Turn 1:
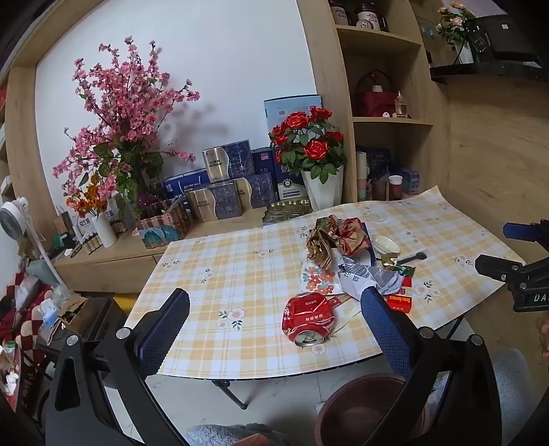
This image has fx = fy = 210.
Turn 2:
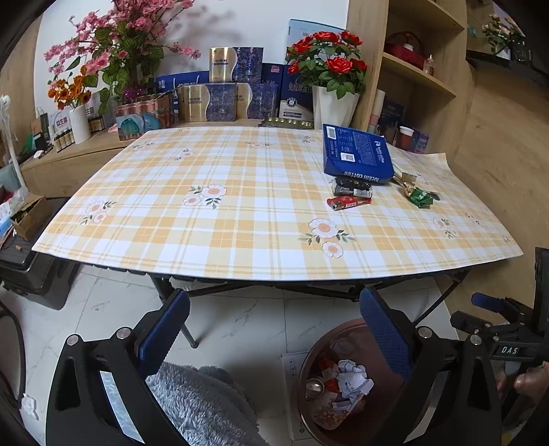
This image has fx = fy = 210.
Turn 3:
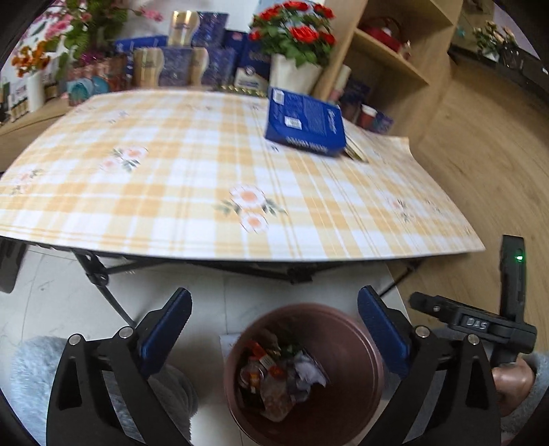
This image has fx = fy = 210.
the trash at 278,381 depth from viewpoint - 35.8cm
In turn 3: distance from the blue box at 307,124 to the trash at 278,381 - 50.8cm
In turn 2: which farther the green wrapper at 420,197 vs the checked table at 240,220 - The green wrapper
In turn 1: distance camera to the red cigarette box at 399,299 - 35.3cm
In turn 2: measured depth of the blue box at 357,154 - 38.2cm
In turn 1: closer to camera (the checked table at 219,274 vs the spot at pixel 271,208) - The checked table at 219,274
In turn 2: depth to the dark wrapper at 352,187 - 32.5cm
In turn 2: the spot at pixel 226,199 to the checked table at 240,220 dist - 5.1cm
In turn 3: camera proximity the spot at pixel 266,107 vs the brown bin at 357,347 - The brown bin at 357,347
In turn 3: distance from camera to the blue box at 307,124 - 33.9cm
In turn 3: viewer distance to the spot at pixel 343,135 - 35.3cm
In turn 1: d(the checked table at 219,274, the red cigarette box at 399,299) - 45.9cm
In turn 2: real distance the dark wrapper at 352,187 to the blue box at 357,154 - 10.6cm
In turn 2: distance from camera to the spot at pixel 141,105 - 54.5cm
